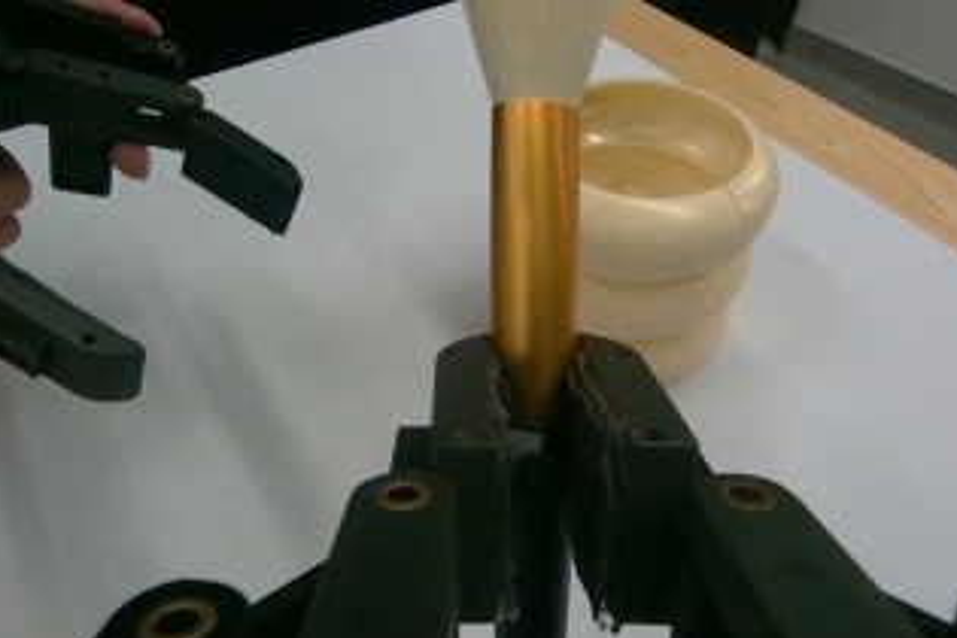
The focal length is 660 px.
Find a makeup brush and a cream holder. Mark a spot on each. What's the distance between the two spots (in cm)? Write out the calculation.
Makeup brush: at (539, 37), depth ≈ 8.7 cm
Cream holder: at (675, 156), depth ≈ 27.9 cm
Gap in the image plane ≈ 9.0 cm
Depth gap = 27.9 − 8.7 = 19.2 cm
Straight-line distance = √(gap in the image plane² + depth gap²) = √(9.0² + 19.2²) = 21.2 cm
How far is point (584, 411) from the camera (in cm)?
8.9
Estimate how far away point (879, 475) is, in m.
0.26
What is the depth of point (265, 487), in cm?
26.7
